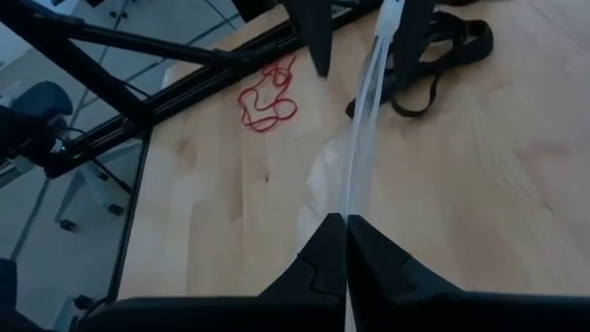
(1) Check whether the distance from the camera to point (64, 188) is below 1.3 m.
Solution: No.
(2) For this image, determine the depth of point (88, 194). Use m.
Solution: About 2.09 m from the camera.
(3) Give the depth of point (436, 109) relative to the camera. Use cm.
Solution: Approximately 37 cm.
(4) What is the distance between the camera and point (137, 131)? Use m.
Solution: The depth is 0.66 m.
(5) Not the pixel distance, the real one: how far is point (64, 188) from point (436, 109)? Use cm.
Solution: Approximately 257 cm.
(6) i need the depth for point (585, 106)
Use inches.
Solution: The camera is 12 in from point (585, 106).
